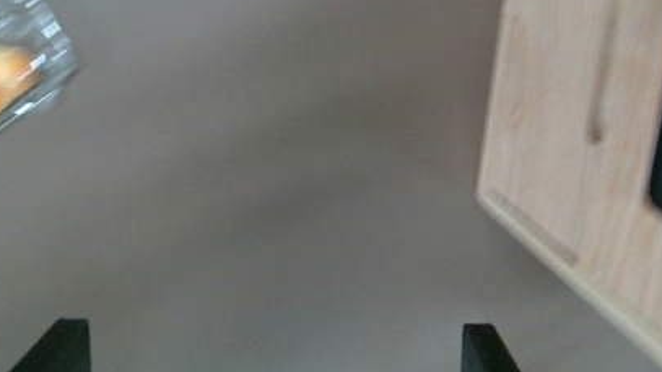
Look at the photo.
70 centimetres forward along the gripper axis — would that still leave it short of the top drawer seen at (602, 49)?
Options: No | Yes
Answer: No
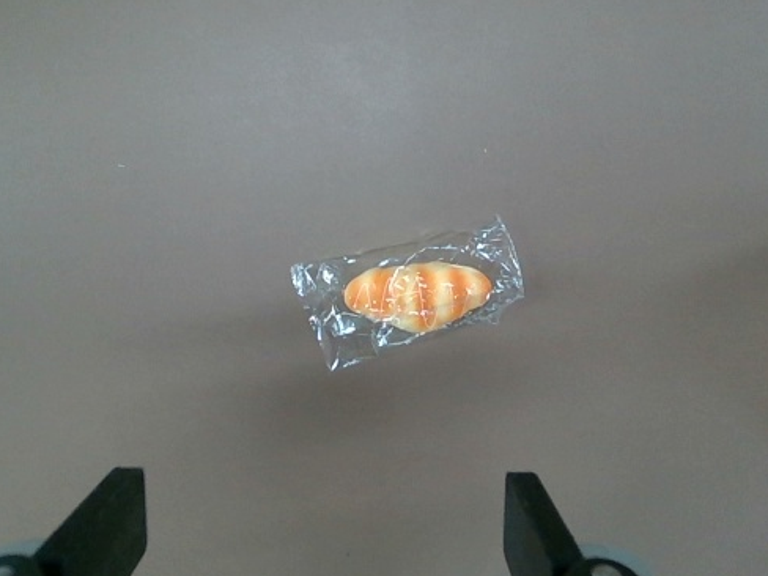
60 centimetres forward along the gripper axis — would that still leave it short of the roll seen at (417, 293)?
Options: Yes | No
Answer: No
